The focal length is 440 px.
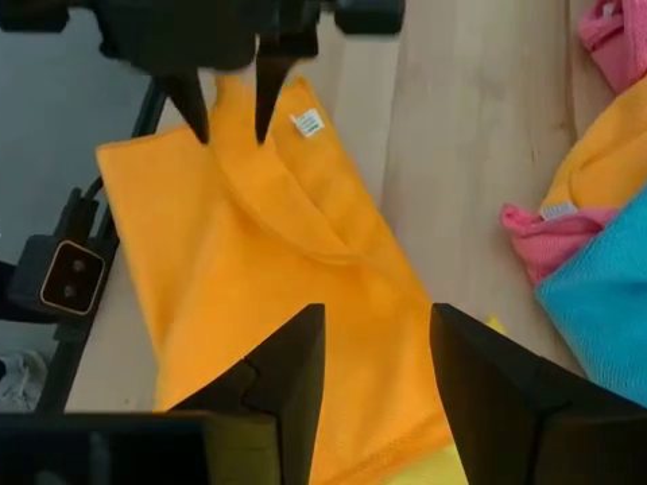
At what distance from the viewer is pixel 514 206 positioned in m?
0.278

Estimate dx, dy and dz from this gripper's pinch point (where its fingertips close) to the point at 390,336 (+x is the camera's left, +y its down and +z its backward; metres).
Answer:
(-0.027, 0.039, -0.163)

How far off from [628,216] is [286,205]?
21.1 cm

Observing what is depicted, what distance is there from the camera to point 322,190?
31.7 cm

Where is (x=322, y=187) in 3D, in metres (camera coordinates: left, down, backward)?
(0.000, -0.040, -0.318)

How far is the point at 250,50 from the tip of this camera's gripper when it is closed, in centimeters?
11.5

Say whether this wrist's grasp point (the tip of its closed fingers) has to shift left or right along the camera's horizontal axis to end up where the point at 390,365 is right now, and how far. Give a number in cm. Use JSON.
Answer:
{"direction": "right", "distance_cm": 2.6}

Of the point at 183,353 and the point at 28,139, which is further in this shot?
the point at 28,139

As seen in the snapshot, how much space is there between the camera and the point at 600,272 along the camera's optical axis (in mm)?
237

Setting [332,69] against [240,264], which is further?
[332,69]

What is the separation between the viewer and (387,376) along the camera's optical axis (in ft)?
0.858

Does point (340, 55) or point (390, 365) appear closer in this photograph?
point (390, 365)

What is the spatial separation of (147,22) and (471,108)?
0.840 ft

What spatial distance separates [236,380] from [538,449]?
0.044m

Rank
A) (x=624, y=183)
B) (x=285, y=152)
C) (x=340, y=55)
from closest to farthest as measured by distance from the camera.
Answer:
(x=624, y=183) < (x=285, y=152) < (x=340, y=55)

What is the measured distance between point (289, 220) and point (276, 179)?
34 mm

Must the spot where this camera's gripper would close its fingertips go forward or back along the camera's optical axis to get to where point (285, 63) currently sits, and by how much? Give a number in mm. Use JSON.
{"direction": "forward", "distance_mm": 115}

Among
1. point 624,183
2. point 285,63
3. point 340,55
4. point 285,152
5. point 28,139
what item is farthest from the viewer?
point 28,139

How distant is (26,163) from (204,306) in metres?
1.476

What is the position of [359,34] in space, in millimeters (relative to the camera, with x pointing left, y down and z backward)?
(-17, -98, -204)

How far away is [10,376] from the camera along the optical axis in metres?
1.080

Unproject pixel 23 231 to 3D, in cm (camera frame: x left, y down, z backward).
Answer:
(90.3, -3.4, -134.1)

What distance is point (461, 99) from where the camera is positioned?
1.120 ft

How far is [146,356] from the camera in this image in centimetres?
30.3

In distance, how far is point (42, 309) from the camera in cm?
27.9

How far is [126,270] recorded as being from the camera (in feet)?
1.083

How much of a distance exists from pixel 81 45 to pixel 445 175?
176.5cm
